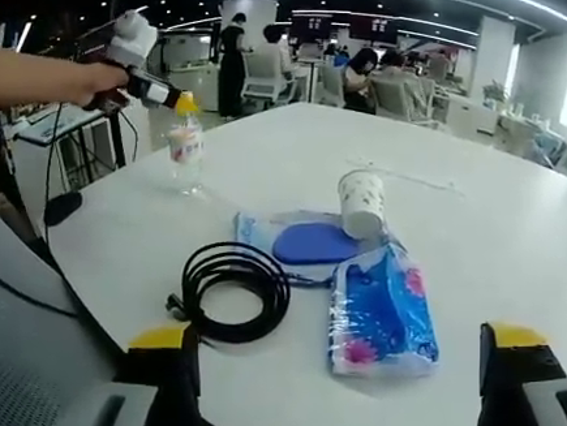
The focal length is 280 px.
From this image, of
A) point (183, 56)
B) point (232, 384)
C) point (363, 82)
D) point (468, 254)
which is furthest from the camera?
point (183, 56)

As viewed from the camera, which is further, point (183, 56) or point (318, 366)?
point (183, 56)

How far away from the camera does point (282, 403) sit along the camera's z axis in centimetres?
19.2

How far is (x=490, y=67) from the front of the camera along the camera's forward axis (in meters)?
3.587

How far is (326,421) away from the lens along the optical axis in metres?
0.175

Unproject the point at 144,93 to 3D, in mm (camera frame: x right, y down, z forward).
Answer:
(-205, -163, 328)

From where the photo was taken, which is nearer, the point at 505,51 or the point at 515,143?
the point at 515,143

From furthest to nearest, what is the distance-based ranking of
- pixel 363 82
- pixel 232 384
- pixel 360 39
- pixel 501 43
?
pixel 501 43 > pixel 360 39 > pixel 363 82 > pixel 232 384

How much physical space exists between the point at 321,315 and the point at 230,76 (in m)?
3.769

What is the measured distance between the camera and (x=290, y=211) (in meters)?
0.442

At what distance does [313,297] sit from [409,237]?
19.0cm

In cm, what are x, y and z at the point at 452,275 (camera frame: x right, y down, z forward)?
(22.1, 8.6, 30.8)

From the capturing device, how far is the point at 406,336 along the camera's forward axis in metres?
0.192

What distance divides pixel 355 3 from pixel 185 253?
5.924 m

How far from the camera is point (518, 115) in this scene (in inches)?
87.03

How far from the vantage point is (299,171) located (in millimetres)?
576

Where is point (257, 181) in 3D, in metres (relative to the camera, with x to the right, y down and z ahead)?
(-0.051, -0.060, 0.530)

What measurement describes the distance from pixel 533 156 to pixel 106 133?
365.6cm

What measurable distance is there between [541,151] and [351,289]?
279.9 centimetres

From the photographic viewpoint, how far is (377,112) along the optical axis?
7.223 ft

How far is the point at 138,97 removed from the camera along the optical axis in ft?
1.092

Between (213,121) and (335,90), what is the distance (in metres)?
1.839
